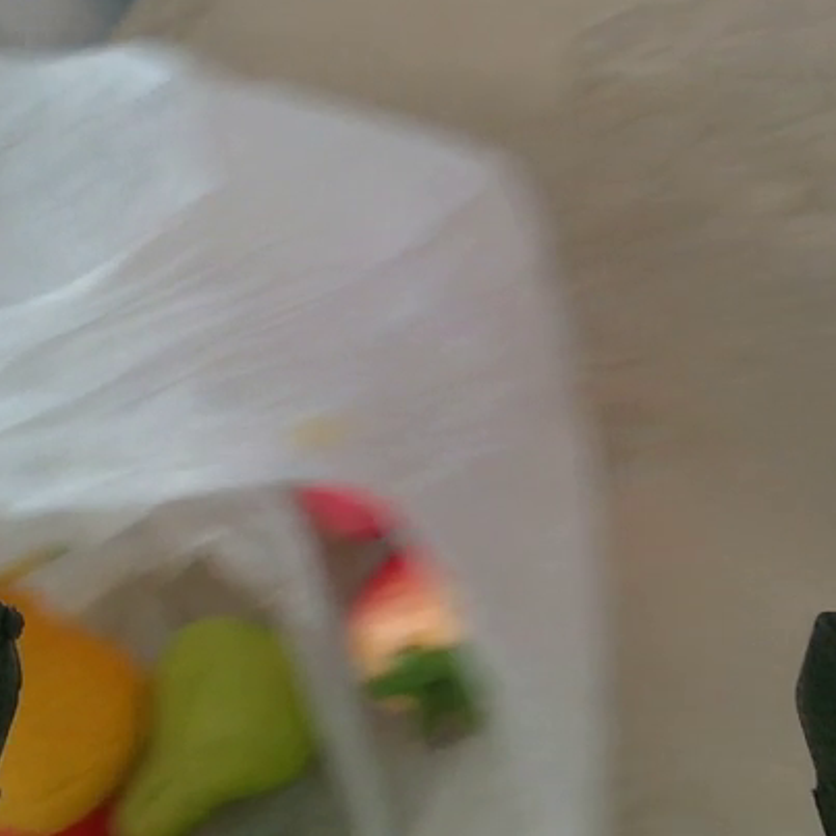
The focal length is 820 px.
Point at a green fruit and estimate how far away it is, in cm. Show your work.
Pixel: (229, 741)
Edges: (202, 821), (259, 626)
Size in the image = √((259 - 202)² + (821 - 626)²) = 203 px
Real size ≈ 6.8 cm
Distance from the camera = focal length × real size / size in the image = 820 × 6.8 / 203 = 27.5 cm
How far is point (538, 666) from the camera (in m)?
0.285
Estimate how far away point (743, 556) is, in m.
0.274
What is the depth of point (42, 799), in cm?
26.2
